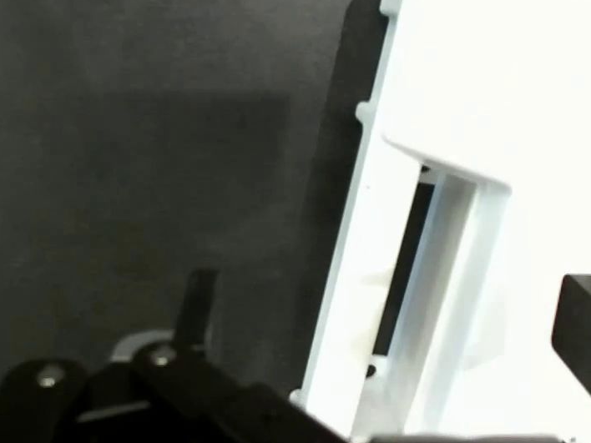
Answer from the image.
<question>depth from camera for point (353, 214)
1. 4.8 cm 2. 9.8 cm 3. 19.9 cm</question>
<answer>3</answer>
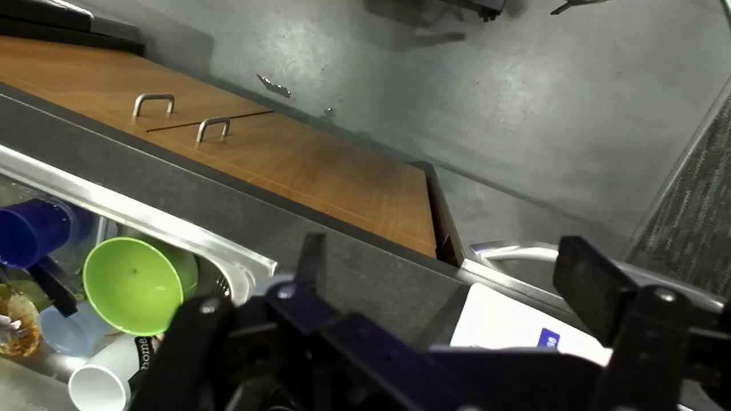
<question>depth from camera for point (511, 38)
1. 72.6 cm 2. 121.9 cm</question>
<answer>2</answer>
